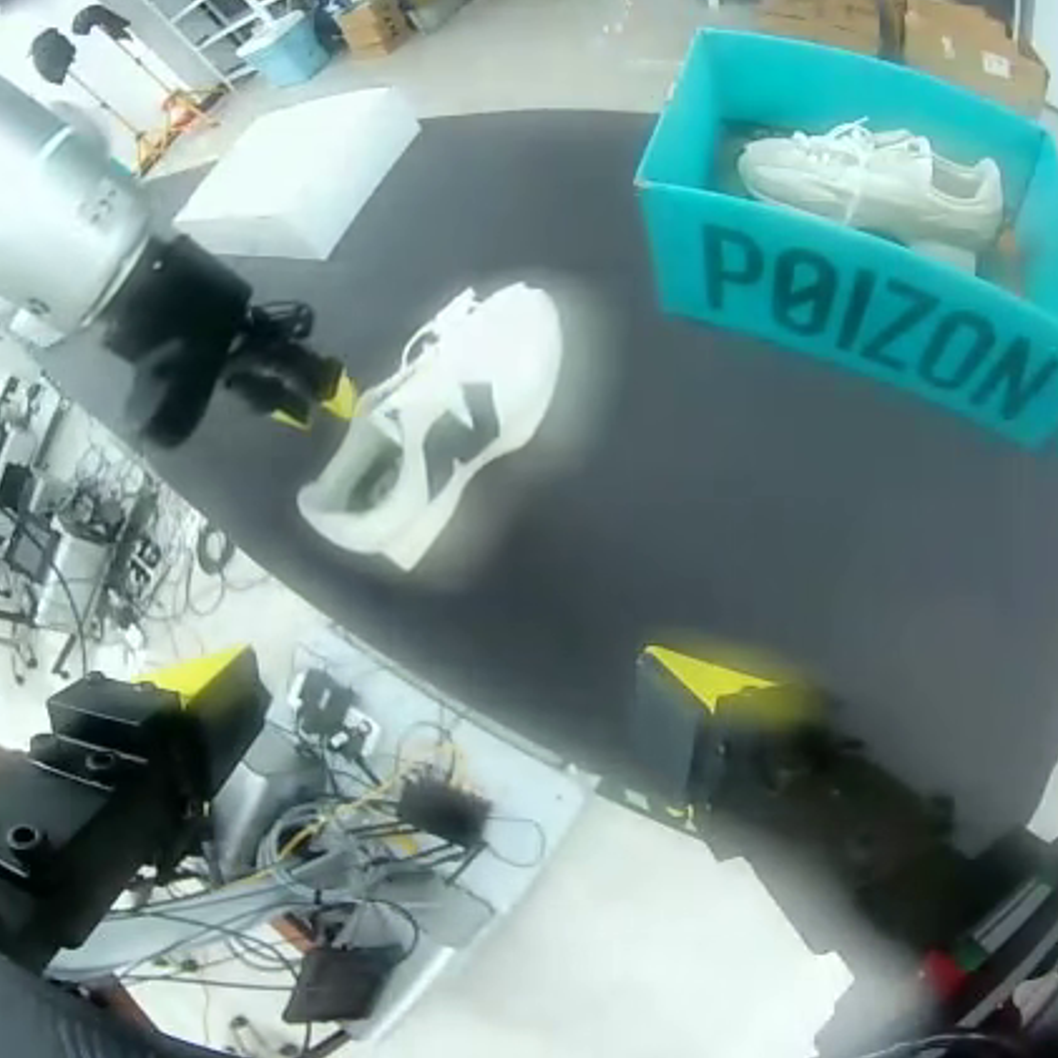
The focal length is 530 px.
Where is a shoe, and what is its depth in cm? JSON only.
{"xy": [433, 420], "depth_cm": 42.0}
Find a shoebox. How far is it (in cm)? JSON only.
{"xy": [878, 335], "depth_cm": 30.2}
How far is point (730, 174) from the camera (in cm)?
45.4
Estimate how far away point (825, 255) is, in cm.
27.6
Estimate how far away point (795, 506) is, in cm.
35.2
